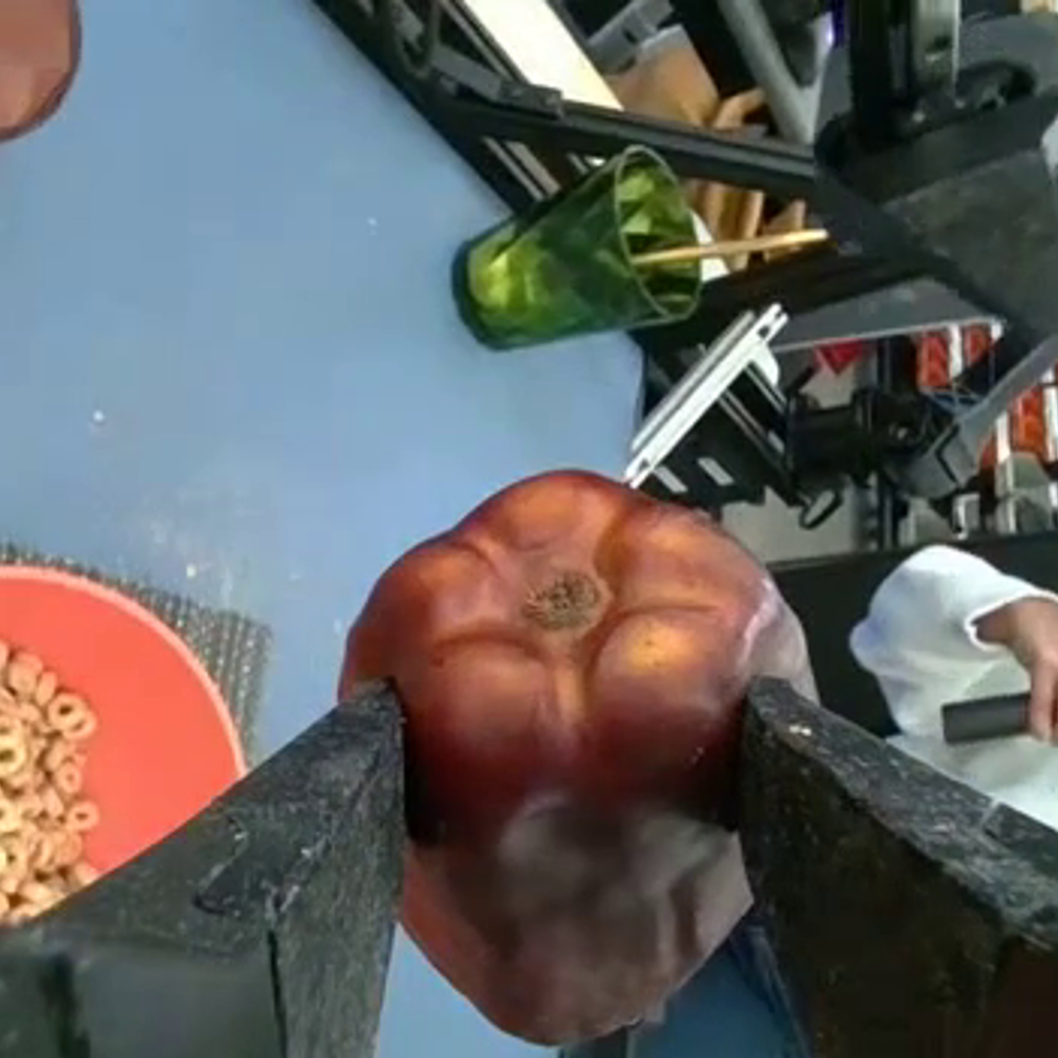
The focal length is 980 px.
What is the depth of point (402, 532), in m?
0.478
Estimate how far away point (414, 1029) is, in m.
0.442
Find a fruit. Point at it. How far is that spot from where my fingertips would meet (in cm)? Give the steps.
Where the fingertips would meet: at (575, 725), depth ~ 11.0 cm
Fruit: at (568, 724), depth ~ 9.3 cm
Ahead = object depth - fingertip depth = 9.3 - 11.0 = -1.7 cm
Right of the fingertips ~ -0.2 cm
Down from the fingertips ~ -0.3 cm
Total distance = sqrt(ahead**2 + right**2 + down**2) = sqrt((-1.7)**2 + (-0.2)**2 + (-0.3)**2) = 1.7 cm
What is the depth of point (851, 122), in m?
0.251
